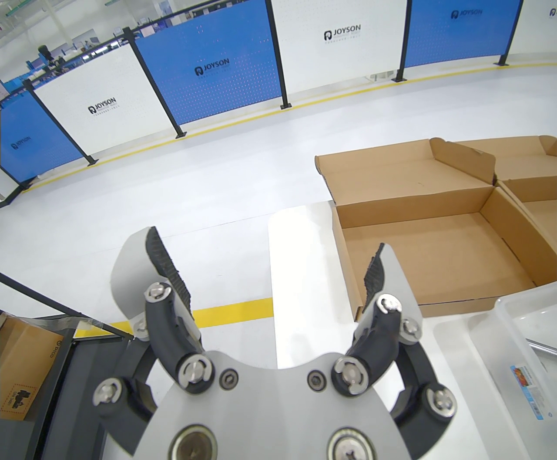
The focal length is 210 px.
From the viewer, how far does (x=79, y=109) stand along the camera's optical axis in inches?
94.84

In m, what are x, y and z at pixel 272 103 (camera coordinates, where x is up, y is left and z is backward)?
(1.735, -0.020, -2.704)

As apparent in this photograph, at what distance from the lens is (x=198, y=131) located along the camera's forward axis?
9.387 feet

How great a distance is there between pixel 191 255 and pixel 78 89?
2722mm

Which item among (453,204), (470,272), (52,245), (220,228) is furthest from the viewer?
(52,245)

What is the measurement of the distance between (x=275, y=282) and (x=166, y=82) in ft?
10.23

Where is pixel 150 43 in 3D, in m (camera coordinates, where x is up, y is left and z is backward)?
(2.133, 1.341, -2.155)

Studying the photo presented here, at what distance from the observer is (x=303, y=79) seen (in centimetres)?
243.9

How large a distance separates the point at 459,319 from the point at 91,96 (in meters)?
3.70

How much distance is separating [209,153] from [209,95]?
90.4cm

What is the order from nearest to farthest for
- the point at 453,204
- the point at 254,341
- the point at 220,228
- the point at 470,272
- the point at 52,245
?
the point at 470,272, the point at 453,204, the point at 254,341, the point at 220,228, the point at 52,245

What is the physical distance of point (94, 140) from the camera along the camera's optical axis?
2.69 m

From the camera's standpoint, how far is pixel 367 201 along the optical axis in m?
0.41

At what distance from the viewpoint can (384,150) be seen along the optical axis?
0.55 m

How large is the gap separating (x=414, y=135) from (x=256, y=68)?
1914 millimetres

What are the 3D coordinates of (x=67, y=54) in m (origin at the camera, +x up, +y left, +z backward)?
(2.197, 2.479, -2.217)

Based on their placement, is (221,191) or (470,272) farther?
(221,191)

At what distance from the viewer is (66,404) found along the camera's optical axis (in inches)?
26.76

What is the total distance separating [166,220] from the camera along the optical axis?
1.69 meters

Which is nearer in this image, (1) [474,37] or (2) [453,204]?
(2) [453,204]

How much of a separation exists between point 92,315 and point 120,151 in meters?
2.63

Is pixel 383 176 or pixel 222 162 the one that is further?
pixel 222 162

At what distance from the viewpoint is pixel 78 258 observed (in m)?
1.58
